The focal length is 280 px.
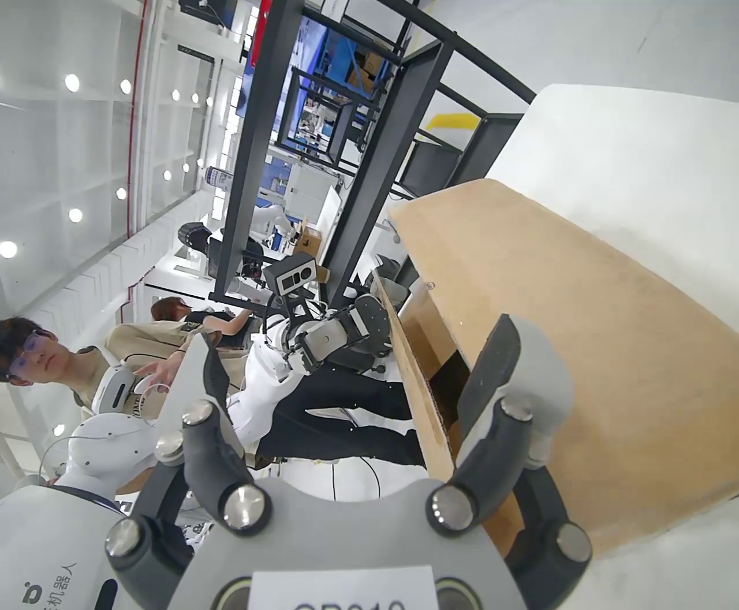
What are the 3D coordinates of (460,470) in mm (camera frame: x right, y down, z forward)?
(24, 41, 66)

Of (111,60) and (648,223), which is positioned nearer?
(648,223)

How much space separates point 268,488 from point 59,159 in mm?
4883

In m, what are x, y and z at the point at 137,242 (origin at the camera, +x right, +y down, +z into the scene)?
(-3.265, -0.840, 3.965)

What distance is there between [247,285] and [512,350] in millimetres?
1456

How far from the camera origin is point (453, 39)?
48.8 centimetres

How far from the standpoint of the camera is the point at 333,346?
0.367 metres

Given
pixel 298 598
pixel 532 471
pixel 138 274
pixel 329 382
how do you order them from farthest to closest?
1. pixel 138 274
2. pixel 329 382
3. pixel 532 471
4. pixel 298 598

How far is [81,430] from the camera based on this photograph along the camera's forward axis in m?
0.415

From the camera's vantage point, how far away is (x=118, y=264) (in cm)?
368.2

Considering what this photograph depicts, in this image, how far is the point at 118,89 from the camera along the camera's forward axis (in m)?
3.498

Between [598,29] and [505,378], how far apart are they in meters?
1.755

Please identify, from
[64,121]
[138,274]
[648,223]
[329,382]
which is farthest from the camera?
[138,274]

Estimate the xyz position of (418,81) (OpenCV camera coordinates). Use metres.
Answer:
(0.128, -0.477, 0.585)

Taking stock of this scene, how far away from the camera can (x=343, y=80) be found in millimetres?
2349

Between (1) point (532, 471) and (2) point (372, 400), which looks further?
(2) point (372, 400)

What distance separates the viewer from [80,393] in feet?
2.463

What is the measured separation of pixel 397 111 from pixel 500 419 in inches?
31.33

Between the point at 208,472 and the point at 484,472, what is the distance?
0.210ft

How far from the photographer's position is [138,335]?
802 millimetres

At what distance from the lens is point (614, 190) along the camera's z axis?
0.325m

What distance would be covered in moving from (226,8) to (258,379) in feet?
10.992

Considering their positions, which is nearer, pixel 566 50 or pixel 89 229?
pixel 566 50
